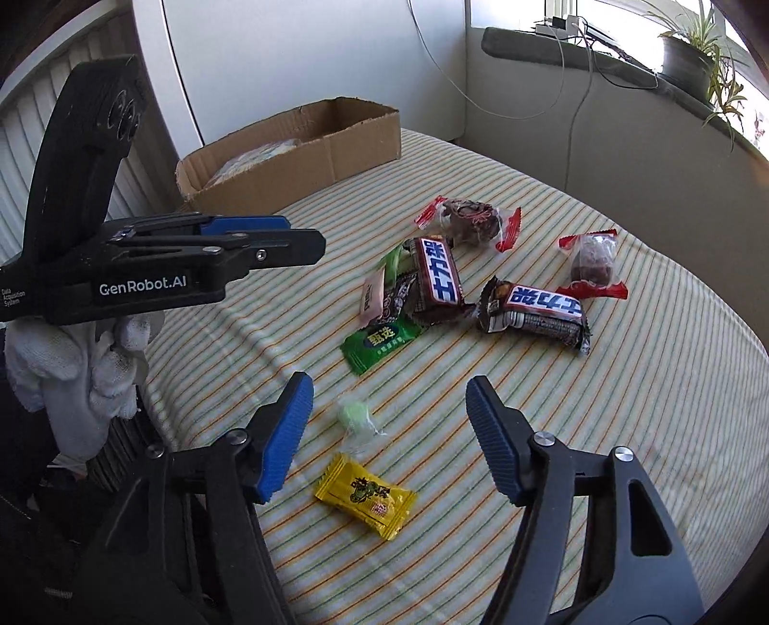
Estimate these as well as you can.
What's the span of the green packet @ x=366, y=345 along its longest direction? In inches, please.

1.8

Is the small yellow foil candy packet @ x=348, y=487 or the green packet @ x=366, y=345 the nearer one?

small yellow foil candy packet

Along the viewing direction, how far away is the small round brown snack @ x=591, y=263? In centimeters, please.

16.9

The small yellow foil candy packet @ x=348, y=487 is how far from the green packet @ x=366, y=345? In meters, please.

0.081

